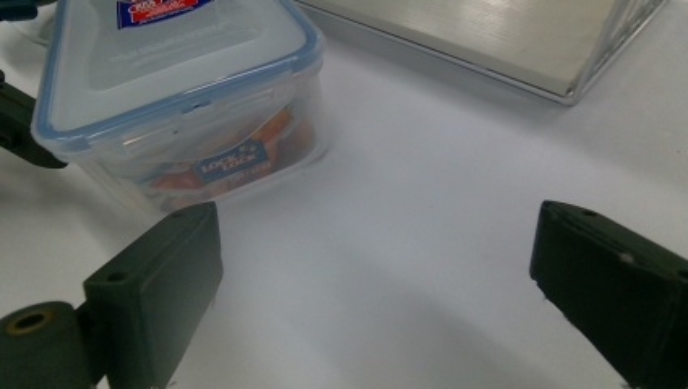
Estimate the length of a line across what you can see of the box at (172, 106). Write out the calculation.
Real size ≈ 11.7 cm
Edges: (36, 106), (315, 106)
Size in the image = 315 - 36 = 279 px
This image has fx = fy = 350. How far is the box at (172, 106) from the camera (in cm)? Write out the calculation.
Depth = focal length · real size / size in the image = 350 · 11.7 / 279 = 14.7 cm
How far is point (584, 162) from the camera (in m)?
0.177
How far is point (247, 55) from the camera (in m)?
0.152
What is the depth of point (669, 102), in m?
0.193
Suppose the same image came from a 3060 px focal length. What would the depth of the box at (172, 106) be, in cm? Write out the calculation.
Depth = focal length · real size / size in the image = 3060 · 11.7 / 279 = 128.3 cm
